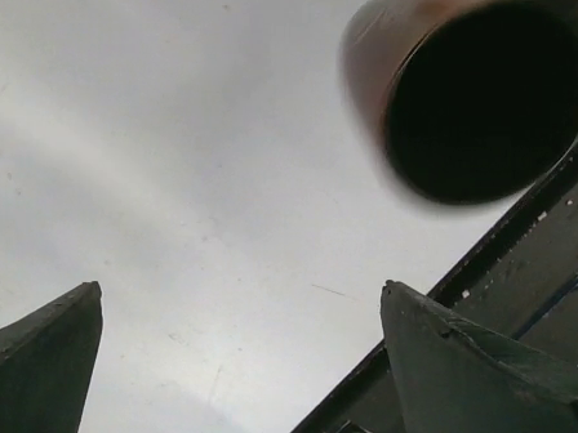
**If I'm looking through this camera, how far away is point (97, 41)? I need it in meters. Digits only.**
0.295

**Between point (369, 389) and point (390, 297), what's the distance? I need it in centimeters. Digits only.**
27.4

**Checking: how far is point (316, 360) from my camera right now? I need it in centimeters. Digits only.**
37.8

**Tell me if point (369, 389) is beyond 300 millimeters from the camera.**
yep

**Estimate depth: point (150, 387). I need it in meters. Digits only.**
0.362

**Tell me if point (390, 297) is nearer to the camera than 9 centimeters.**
nope

